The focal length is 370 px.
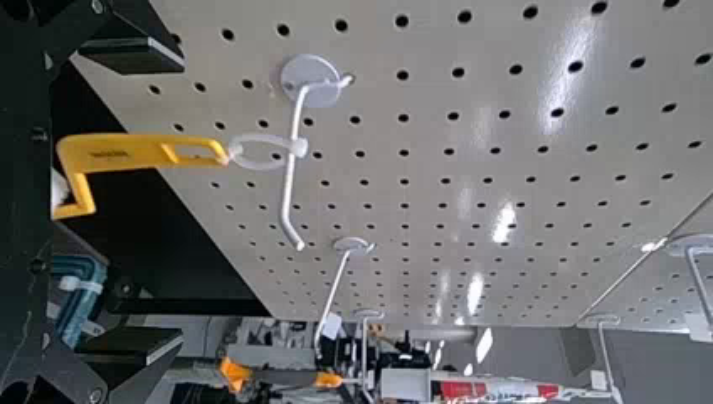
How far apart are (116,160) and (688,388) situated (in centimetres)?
255.3

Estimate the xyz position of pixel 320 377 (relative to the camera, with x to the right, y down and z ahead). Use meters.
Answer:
(-0.044, 0.214, 0.438)

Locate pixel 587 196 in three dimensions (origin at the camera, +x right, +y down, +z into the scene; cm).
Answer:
(16.6, -0.3, 26.0)

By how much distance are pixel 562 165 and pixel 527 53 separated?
9.3 centimetres

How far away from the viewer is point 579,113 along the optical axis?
20.4 centimetres

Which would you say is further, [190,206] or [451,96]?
[190,206]

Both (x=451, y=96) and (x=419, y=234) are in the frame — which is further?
(x=419, y=234)

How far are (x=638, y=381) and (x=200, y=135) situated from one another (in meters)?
2.422

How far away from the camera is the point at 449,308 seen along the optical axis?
0.445 m

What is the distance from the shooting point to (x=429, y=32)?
17.4 cm

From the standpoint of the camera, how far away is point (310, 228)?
0.320 m

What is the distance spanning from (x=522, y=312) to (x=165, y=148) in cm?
42.5

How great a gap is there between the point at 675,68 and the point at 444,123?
0.114 meters

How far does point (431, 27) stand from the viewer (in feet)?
0.565

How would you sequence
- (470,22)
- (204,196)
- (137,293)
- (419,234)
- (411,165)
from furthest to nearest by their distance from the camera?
(137,293), (419,234), (204,196), (411,165), (470,22)

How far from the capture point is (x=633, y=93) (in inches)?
7.55

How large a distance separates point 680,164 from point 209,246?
17.40 inches

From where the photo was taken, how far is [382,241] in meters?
0.328

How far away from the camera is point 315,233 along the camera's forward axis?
0.326 meters

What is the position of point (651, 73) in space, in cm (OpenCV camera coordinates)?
(14.9, -6.4, 18.2)

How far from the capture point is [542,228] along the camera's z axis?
0.295m

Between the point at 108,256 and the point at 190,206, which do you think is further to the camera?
the point at 108,256

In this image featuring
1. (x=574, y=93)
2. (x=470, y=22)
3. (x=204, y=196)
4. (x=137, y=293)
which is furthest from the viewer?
(x=137, y=293)
